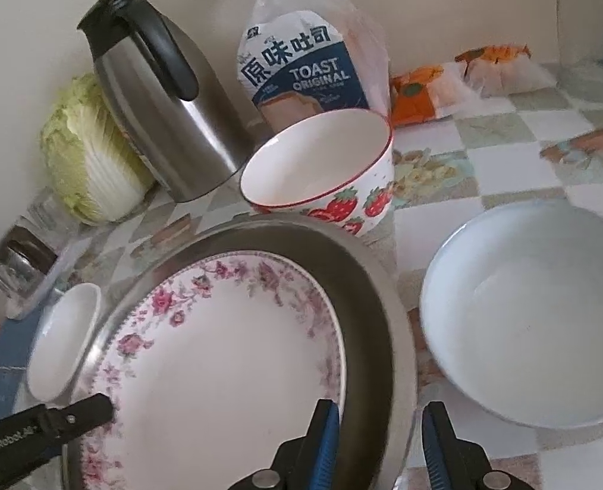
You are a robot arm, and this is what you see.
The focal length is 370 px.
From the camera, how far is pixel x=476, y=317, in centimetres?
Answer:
Approximately 15.8 centimetres.
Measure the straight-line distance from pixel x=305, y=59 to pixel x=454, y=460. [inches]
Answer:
Approximately 12.8 inches.
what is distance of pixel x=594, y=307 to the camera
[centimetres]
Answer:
Approximately 13.1 centimetres.
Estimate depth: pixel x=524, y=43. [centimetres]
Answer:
Approximately 36.0 centimetres.
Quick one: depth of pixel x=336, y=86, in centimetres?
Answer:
Approximately 31.6 centimetres.
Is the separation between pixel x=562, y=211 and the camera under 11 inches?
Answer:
Yes.
